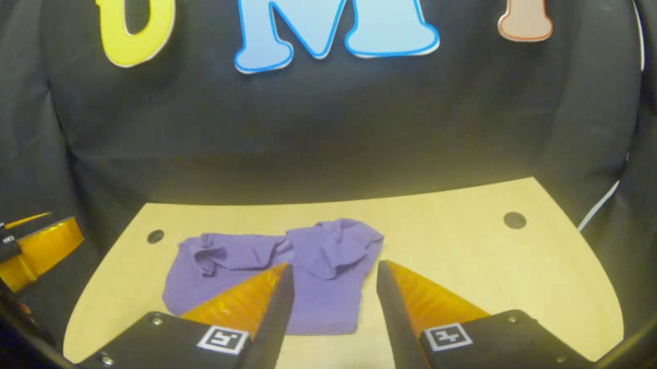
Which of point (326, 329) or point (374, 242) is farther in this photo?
point (374, 242)

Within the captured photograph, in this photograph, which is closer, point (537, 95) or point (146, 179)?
point (537, 95)

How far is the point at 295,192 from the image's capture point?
0.653 meters

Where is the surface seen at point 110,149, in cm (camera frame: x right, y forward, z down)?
(-67.0, 60.1, -9.2)

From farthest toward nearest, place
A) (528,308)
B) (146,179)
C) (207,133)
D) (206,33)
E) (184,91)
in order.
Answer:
(146,179)
(207,133)
(184,91)
(206,33)
(528,308)

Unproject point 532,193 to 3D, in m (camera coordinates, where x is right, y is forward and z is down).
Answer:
(0.558, 0.572, 0.049)

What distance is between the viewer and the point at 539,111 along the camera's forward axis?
44.4 centimetres

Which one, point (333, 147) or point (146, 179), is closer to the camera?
point (333, 147)

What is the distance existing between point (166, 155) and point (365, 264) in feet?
1.885

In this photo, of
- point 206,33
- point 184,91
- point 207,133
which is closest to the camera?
point 206,33

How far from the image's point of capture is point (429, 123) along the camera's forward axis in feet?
1.612

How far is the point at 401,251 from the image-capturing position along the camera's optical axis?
54.4 centimetres

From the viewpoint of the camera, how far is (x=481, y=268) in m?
0.451

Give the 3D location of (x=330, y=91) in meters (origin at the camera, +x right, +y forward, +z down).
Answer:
(0.004, 0.457, -0.192)

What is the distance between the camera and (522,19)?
0.308 metres

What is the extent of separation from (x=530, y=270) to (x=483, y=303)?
13.5 cm

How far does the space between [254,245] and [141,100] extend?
19.02 inches

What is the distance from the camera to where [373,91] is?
448 millimetres

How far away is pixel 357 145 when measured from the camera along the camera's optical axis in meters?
0.540

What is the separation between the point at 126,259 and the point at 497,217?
1042 millimetres

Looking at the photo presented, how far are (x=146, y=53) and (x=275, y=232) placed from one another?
580 mm

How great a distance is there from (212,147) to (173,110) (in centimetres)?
13.7

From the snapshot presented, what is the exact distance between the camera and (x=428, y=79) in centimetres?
42.4
